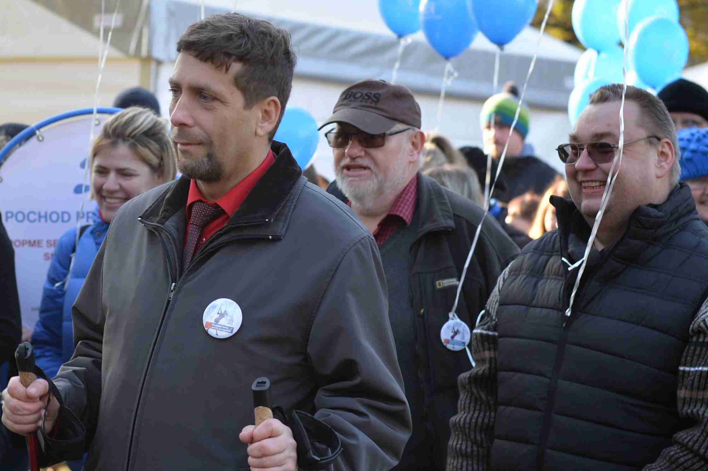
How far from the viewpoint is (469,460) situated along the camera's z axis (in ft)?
12.1

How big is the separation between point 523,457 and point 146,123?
1.93m

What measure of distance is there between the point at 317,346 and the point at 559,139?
969 centimetres

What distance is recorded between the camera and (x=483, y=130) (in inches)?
307

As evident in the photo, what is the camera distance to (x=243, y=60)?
2.81 m

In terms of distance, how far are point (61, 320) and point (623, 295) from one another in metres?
2.15

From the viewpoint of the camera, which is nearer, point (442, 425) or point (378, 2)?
point (442, 425)

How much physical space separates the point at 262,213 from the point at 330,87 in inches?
274

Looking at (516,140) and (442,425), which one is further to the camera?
(516,140)

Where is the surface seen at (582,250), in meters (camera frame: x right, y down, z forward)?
(0.57, 0.04, 3.54)

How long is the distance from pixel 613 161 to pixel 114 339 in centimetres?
132

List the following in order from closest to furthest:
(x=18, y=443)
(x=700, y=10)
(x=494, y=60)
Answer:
1. (x=18, y=443)
2. (x=494, y=60)
3. (x=700, y=10)

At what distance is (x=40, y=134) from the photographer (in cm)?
589

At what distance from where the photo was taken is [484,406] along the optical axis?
369cm

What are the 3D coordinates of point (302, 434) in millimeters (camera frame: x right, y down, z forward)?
(-93, 358, 2553)

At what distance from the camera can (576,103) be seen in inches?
283

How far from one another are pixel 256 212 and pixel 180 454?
1.64ft

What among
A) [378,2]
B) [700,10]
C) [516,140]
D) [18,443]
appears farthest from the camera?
[700,10]

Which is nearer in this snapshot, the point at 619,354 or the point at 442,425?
the point at 619,354

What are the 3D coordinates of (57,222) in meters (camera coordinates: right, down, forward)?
(-1.24, -0.05, 5.85)

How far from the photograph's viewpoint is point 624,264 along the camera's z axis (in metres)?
3.46

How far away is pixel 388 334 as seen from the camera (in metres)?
2.91

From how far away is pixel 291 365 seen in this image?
2.77 meters
